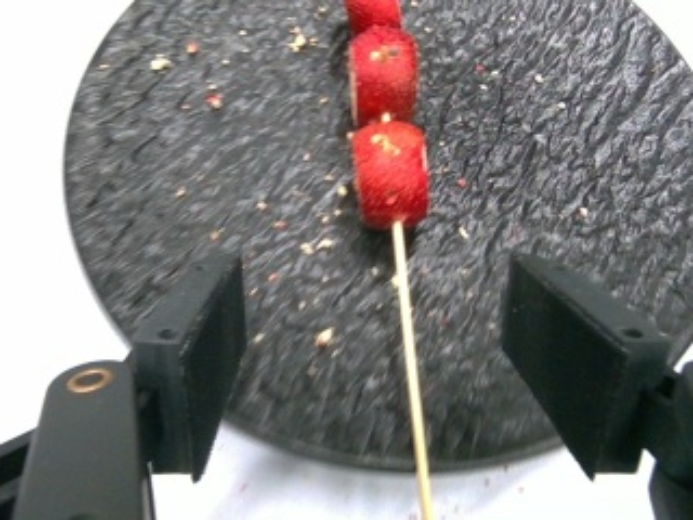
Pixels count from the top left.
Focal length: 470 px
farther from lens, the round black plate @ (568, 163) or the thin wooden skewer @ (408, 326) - The round black plate.
